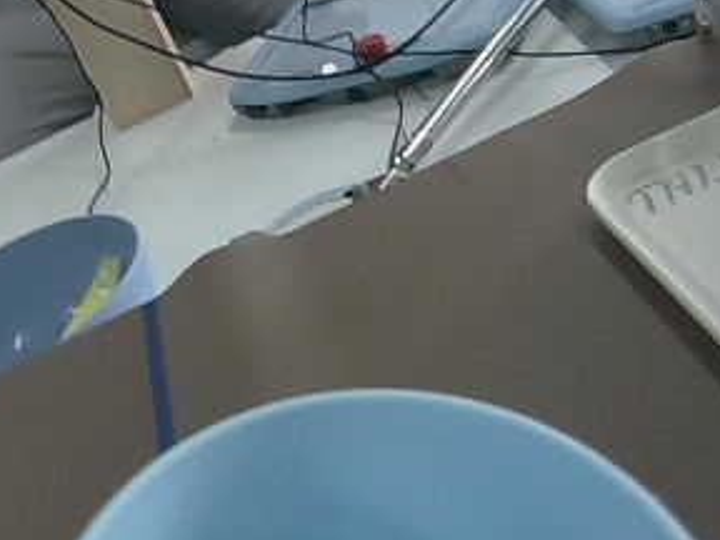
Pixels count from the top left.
Input: Can you tell me which is farther away, the surface at (566, 386) or the surface at (556, 131)?
Output: the surface at (556, 131)
Input: Can you tell me which is farther away, the surface at (293, 181) or the surface at (221, 308)?
Output: the surface at (293, 181)
Input: Can you tell me which is farther away, the surface at (448, 31) or the surface at (541, 356)?
Output: the surface at (448, 31)
Input: So how far away from us is the surface at (443, 391) in this picture? Measure in inches. A rough figure will do.
Output: 23 inches
